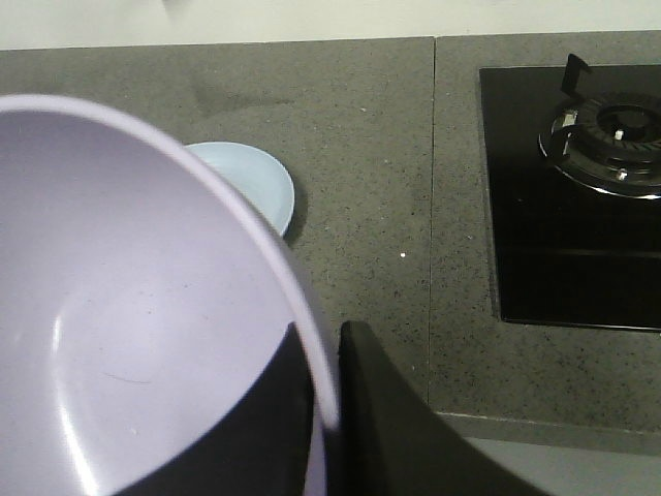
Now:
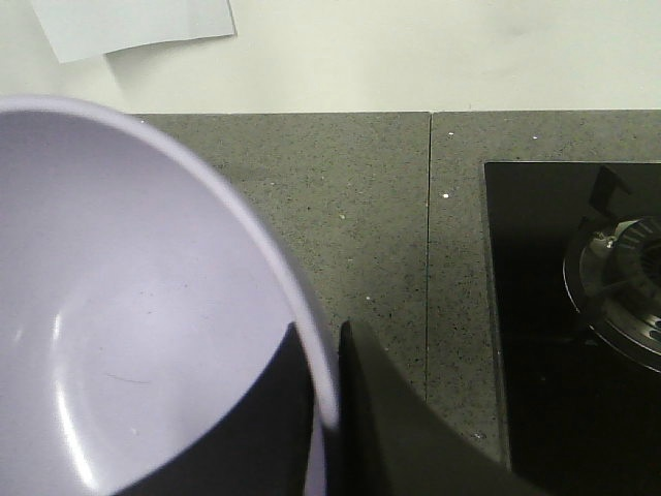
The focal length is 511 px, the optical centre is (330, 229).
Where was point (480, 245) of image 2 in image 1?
[475, 124]
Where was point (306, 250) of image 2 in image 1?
[335, 133]
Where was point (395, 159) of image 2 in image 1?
[405, 70]
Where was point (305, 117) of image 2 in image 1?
[329, 43]
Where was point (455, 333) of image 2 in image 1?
[455, 179]
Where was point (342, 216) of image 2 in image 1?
[363, 110]
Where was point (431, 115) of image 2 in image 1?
[435, 39]
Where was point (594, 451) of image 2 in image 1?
[556, 240]
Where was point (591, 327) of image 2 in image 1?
[557, 167]
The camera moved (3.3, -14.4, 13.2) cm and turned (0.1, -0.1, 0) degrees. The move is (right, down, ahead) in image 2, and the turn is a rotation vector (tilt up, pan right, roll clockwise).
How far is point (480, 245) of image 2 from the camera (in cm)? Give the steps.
In image 1: (475, 124)
Lens distortion: small
With the camera's turn undone = (475, 124) rotated by (-0.1, 0.1, 0) degrees = (476, 125)
Shift in y = 125 - 245 = -120 px
Pixels from centre = 125 - 229 = -104 px
Depth = (focal length × move down - pixels from centre × move ahead) / shift = (511 × (-14.4) - (-104) × 13.2) / (-120) = (-7358.4 - (-1372.8)) / (-120) = -5985.6 / (-120) = 49.9 cm
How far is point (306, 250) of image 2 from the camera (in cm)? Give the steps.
In image 1: (335, 133)
Lens distortion: small
With the camera's turn undone = (335, 133) rotated by (-0.1, 0.1, 0) degrees = (336, 134)
Shift in y = 134 - 250 = -116 px
Pixels from centre = 134 - 229 = -95 px
Depth = (focal length × move down - pixels from centre × move ahead) / shift = (511 × (-14.4) - (-95) × 13.2) / (-116) = (-7358.4 - (-1254)) / (-116) = -6104.4 / (-116) = 52.6 cm
